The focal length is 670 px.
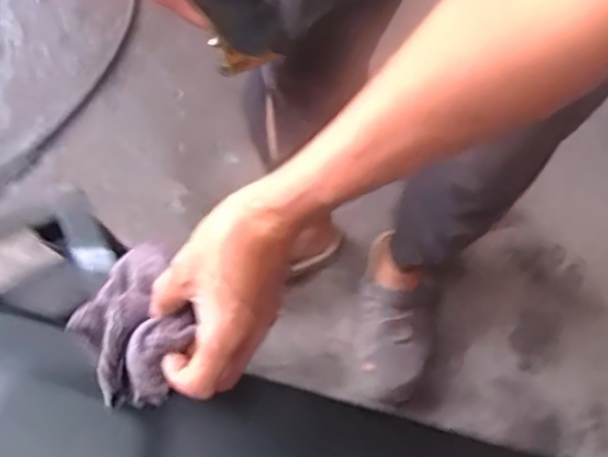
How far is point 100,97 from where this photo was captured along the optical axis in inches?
48.12

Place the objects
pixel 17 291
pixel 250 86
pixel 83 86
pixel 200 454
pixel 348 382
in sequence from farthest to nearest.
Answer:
pixel 83 86 > pixel 348 382 > pixel 250 86 > pixel 17 291 > pixel 200 454

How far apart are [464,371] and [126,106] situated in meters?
0.740

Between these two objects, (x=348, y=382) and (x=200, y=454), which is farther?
(x=348, y=382)

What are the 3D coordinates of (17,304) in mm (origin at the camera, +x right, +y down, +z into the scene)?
(-239, 64, 568)

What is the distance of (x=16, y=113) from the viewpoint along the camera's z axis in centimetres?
121.1

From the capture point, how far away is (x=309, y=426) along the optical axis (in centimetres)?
52.1

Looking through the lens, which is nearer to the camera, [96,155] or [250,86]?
[250,86]

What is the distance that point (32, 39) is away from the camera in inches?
50.03

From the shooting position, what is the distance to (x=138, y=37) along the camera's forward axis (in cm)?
128.2

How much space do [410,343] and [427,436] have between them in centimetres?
51.3

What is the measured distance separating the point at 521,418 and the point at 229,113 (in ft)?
2.269

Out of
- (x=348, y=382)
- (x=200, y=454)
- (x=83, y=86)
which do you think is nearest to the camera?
(x=200, y=454)

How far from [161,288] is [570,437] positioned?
30.38 inches

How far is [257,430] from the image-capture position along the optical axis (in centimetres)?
51.8

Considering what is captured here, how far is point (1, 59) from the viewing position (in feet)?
4.113

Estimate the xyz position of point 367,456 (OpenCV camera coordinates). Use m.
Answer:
(0.047, 0.169, 0.507)

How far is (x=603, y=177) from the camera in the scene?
1.371 m

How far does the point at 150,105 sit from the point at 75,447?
83.6 centimetres

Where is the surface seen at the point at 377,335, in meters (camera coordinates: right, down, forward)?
(0.108, 0.157, 1.001)

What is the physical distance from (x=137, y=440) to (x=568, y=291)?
0.830m

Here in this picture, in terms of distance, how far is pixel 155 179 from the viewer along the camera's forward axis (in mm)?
1141

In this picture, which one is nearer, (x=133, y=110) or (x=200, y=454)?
(x=200, y=454)
